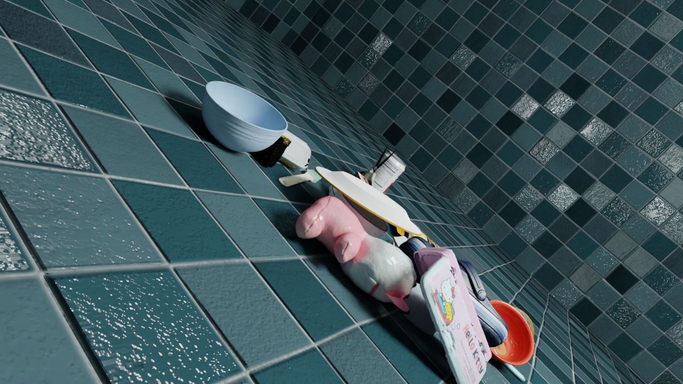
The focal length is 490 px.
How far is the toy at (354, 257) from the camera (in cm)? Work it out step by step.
Opposite edges: (297, 219), (408, 311)
Actual size across the line of sight ≈ 22.1 cm
Size in the image = √((408 − 297)² + (311 − 219)²) = 144 px
Depth = focal length × actual size / size in the image = 490 × 22.1 / 144 = 75.2 cm
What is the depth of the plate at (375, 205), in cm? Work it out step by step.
Opposite edges: (315, 169), (420, 230)
Actual size across the line of sight ≈ 22.4 cm
Size in the image = √((420 − 315)² + (230 − 169)²) = 121 px
Depth = focal length × actual size / size in the image = 490 × 22.4 / 121 = 90.7 cm
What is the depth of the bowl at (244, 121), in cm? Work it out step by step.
Opposite edges: (205, 87), (287, 128)
Actual size across the line of sight ≈ 15.8 cm
Size in the image = √((287 − 205)² + (128 − 87)²) = 92 px
Depth = focal length × actual size / size in the image = 490 × 15.8 / 92 = 84.2 cm
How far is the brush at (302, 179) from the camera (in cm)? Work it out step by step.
Opposite edges: (279, 181), (319, 175)
Actual size across the line of sight ≈ 8.4 cm
Size in the image = √((319 − 279)² + (181 − 175)²) = 40 px
Depth = focal length × actual size / size in the image = 490 × 8.4 / 40 = 102.9 cm
